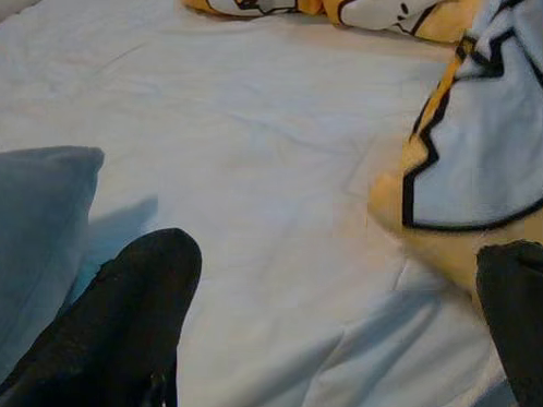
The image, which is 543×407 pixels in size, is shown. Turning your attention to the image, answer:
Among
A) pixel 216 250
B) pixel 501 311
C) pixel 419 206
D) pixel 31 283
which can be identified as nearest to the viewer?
pixel 501 311

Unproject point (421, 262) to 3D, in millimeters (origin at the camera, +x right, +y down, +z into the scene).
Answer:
(99, 39, 287)

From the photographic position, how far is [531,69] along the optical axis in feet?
0.80

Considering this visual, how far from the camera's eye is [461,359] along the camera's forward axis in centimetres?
26.7

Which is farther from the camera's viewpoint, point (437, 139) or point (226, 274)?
point (226, 274)

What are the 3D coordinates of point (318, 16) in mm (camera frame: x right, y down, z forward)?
(58, -229, 555)

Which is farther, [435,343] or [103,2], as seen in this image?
[103,2]

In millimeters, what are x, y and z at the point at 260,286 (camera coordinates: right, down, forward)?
(-8, 61, 322)

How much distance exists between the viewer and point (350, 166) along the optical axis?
1.210 ft

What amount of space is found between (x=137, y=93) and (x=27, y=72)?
12.49 inches

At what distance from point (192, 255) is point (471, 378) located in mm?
242

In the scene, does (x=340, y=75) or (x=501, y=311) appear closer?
(x=501, y=311)

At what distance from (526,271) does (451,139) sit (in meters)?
0.19

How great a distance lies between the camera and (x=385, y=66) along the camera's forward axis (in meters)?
0.44

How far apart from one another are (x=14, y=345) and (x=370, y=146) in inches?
11.65

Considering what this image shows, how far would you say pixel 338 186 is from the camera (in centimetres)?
35.9

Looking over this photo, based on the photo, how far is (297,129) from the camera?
0.43m

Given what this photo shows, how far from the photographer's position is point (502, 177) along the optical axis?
0.25 meters

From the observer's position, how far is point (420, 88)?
0.40m

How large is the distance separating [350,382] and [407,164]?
0.458 feet

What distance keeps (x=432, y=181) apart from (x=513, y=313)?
183 mm

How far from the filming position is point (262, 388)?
10.88 inches

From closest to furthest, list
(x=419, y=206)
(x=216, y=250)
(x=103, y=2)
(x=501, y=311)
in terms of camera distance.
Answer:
(x=501, y=311) → (x=419, y=206) → (x=216, y=250) → (x=103, y=2)
